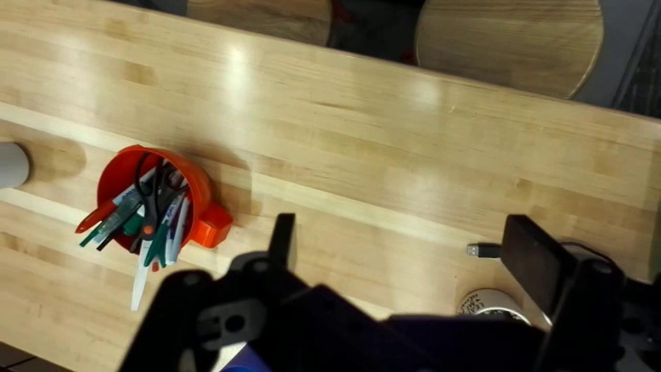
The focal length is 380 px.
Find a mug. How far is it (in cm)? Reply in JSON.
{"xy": [200, 180], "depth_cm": 47.2}
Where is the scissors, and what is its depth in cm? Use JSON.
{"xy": [148, 229], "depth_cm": 45.9}
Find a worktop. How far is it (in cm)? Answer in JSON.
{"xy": [362, 155], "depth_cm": 47.9}
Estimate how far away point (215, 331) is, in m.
0.109
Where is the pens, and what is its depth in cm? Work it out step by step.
Pixel: (178, 230)
Edges: (169, 264), (188, 198)
Apparent size = √((188 − 169)² + (264 − 198)²) = 69 px
True size ≈ 8.6 cm
Depth = focal length × true size / apparent size = 380 × 8.6 / 69 = 47.4 cm
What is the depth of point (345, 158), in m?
0.484
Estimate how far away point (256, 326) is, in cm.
11.4
